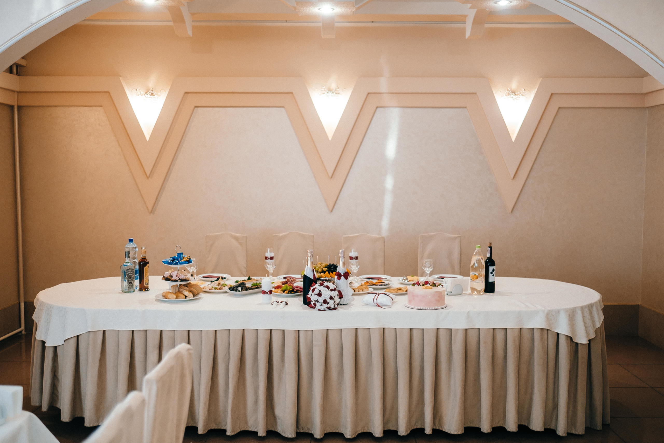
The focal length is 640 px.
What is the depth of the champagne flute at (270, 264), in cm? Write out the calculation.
Opposite edges: (267, 248), (271, 277)
Physical span ≈ 21.6 cm
Apparent span = √((271 − 267)² + (277 − 248)²) = 29 px
Depth = focal length × physical span ÷ apparent span = 640 × 21.6 ÷ 29 = 476.7 cm
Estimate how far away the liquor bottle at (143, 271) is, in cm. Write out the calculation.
Opposite edges: (144, 246), (143, 291)
Physical span ≈ 29.6 cm
Apparent span = √((144 − 143)² + (291 − 246)²) = 45 px
Depth = focal length × physical span ÷ apparent span = 640 × 29.6 ÷ 45 = 421.0 cm
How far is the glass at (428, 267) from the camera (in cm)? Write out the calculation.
Opposite edges: (426, 258), (426, 278)
Physical span ≈ 14.7 cm
Apparent span = 278 − 258 = 20 px
Depth = focal length × physical span ÷ apparent span = 640 × 14.7 ÷ 20 = 470.4 cm
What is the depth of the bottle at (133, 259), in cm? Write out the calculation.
Opposite edges: (126, 244), (138, 280)
Physical span ≈ 26.2 cm
Apparent span = √((138 − 126)² + (280 − 244)²) = 38 px
Depth = focal length × physical span ÷ apparent span = 640 × 26.2 ÷ 38 = 441.3 cm
